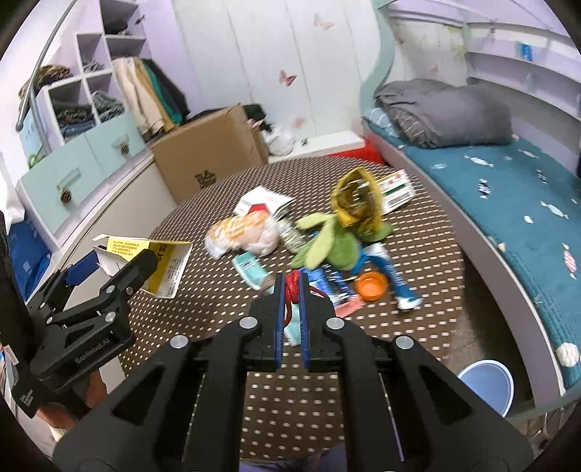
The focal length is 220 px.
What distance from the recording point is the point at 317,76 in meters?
1.335

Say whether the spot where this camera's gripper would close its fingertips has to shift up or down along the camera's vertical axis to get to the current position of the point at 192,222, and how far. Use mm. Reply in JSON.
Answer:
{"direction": "up", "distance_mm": 38}

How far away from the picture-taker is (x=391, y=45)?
44.74 inches

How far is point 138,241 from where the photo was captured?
14.2 cm

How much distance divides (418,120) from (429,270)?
3.507 ft

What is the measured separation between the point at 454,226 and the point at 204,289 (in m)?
0.880

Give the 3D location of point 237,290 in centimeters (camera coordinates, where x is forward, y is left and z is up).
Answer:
(26.7, 6.9, -8.4)

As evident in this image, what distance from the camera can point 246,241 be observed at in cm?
28.6

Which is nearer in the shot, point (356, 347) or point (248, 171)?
point (356, 347)

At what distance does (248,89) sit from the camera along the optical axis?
136.6cm

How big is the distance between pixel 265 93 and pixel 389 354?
5.459 ft

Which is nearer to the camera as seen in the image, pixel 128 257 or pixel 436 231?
pixel 128 257

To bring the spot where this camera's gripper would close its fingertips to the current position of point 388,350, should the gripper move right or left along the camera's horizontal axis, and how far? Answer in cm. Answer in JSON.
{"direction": "right", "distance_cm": 3.4}

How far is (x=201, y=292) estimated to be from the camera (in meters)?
0.275

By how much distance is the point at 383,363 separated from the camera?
6.3cm

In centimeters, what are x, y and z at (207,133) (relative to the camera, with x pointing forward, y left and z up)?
(87.1, 37.1, 39.4)

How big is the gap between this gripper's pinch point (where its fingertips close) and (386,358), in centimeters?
7.3

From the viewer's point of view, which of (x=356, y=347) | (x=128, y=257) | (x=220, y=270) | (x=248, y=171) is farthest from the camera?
(x=248, y=171)

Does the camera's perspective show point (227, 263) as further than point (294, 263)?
Yes

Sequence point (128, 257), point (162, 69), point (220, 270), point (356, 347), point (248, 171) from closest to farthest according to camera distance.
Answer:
point (356, 347) < point (128, 257) < point (220, 270) < point (248, 171) < point (162, 69)

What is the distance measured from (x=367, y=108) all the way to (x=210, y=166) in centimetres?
121.0

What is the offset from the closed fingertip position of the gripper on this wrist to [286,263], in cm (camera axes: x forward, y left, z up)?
(15.4, 0.9, -1.5)

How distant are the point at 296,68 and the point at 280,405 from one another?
1.689 metres

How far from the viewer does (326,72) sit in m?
1.316

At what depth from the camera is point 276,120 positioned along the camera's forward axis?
152.6cm

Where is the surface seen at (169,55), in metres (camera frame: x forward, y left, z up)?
(1.058, 0.864, 1.185)

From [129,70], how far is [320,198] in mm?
1290
